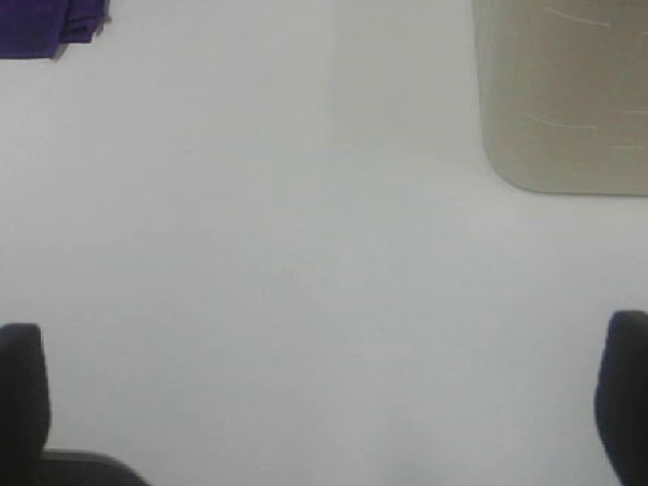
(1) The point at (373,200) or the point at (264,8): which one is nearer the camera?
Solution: point at (373,200)
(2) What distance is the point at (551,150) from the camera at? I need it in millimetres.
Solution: 354
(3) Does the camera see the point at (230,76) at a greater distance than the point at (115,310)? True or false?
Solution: True
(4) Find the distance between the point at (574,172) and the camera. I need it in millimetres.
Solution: 369
